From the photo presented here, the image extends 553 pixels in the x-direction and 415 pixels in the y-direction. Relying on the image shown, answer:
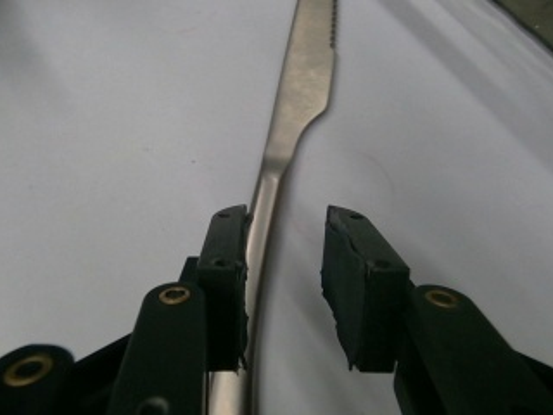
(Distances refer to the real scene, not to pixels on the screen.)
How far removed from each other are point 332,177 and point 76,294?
0.363ft

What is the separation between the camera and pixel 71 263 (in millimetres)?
147

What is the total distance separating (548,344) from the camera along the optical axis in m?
0.124

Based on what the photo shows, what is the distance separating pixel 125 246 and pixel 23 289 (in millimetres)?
47

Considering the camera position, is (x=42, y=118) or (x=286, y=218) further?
(x=42, y=118)

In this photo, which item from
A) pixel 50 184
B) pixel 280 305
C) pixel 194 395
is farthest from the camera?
pixel 50 184

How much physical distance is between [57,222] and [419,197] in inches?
5.68

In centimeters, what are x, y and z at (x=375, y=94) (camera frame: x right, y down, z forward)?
(3.9, -4.4, 15.0)

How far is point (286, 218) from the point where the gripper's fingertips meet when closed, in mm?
29

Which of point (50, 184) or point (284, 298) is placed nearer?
point (284, 298)

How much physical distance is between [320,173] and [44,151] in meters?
0.123

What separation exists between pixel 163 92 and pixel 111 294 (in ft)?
0.288

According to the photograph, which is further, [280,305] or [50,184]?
[50,184]

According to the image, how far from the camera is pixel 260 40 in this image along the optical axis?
0.530ft

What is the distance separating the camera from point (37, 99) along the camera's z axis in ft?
0.552

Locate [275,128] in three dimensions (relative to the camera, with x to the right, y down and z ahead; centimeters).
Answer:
(-0.1, -3.1, 14.9)

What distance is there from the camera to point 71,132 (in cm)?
16.2

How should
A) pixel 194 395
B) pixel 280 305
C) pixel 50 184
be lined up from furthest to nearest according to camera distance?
pixel 50 184
pixel 280 305
pixel 194 395

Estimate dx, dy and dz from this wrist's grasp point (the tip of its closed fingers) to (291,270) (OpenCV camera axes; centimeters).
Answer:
(0.5, 1.6, 2.4)

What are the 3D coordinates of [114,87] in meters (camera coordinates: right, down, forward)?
(-0.073, -0.054, 0.165)

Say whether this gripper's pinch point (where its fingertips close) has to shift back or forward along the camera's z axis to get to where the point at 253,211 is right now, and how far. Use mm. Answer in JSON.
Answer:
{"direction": "forward", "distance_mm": 30}

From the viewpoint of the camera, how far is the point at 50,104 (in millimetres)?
167

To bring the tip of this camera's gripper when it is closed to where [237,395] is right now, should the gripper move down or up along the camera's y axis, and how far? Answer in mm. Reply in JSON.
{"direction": "down", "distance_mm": 57}

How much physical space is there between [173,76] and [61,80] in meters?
0.057

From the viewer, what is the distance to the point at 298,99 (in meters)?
0.151

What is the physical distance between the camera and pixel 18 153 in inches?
6.40

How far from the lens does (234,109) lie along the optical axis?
0.155 metres
